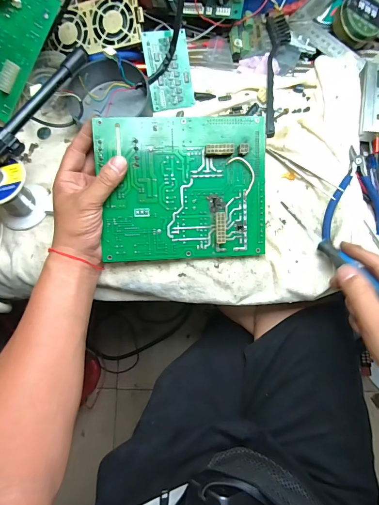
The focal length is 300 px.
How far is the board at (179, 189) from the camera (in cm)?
34.0
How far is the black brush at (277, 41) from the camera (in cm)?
41.6
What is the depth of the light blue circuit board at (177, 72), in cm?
41.3
